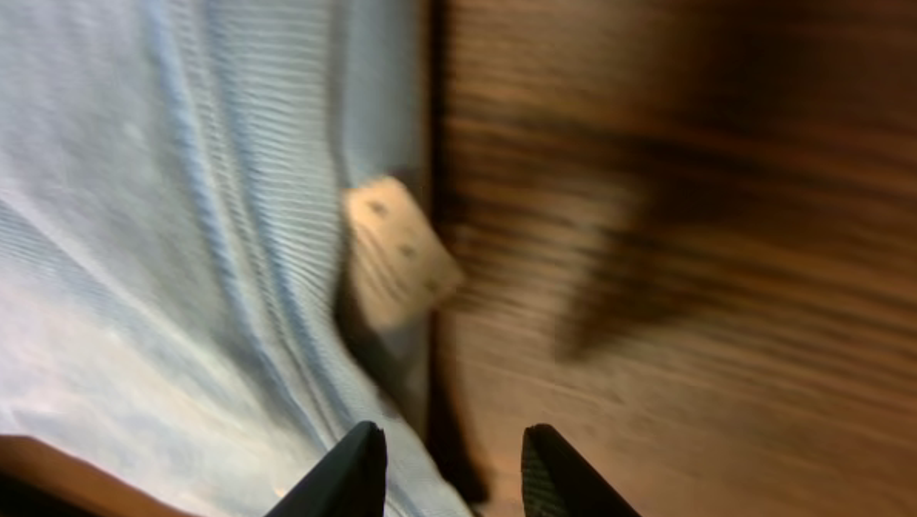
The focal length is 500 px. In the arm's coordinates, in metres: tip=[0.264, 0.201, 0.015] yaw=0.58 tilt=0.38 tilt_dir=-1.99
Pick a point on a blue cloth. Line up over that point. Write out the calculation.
Blue cloth: at (159, 145)
Where the gripper would land: (485, 363)
Gap right in the picture ≈ -0.071 m
Gap up in the picture ≈ 0.043 m
Picture right, in the arm's axes = (cos(yaw), sin(yaw)) = (cos(0.58), sin(0.58)) = (0.836, 0.548)
Picture up, in the arm's axes = (-sin(yaw), cos(yaw)) = (-0.548, 0.836)
Move = gap right · picture right + gap up · picture up = -0.071 · (0.836, 0.548) + 0.043 · (-0.548, 0.836) = (-0.083, -0.003) m
Goal = tip + move = (0.264, 0.201) + (-0.083, -0.003) = (0.181, 0.198) m
Length of the move = √((-0.083)² + (-0.003)²) = 0.083 m
Lined up before the move (within 0.02 m)? 0.083 ≥ 0.02, so no
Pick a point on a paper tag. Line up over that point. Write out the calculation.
Paper tag: at (403, 270)
Where the gripper would land: (485, 363)
Gap right in the picture ≈ -0.017 m
Gap up in the picture ≈ 0.023 m
Picture right, in the arm's axes = (cos(yaw), sin(yaw)) = (cos(0.58), sin(0.58)) = (0.836, 0.548)
Picture up, in the arm's axes = (-sin(yaw), cos(yaw)) = (-0.548, 0.836)
Move = gap right · picture right + gap up · picture up = -0.017 · (0.836, 0.548) + 0.023 · (-0.548, 0.836) = (-0.027, 0.010) m
Goal = tip + move = (0.264, 0.201) + (-0.027, 0.010) = (0.237, 0.211) m
Length of the move = √((-0.027)² + 0.010²) = 0.029 m
Lined up before the move (within 0.02 m)? 0.029 ≥ 0.02, so no
